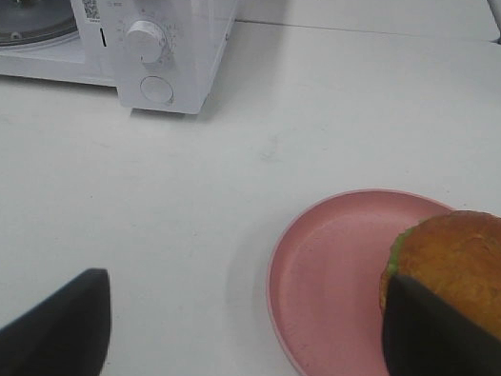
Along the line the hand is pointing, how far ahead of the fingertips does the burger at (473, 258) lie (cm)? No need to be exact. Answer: 16 centimetres ahead.
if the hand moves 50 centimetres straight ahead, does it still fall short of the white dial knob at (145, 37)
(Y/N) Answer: N.
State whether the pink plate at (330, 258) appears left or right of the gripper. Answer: Pretty sure it's right.
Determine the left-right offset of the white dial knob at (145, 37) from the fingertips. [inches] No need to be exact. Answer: Around 4 inches to the left.
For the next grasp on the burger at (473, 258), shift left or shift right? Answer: The burger at (473, 258)? right.
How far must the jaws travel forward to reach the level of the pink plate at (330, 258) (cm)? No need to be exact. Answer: About 25 centimetres, forward only.
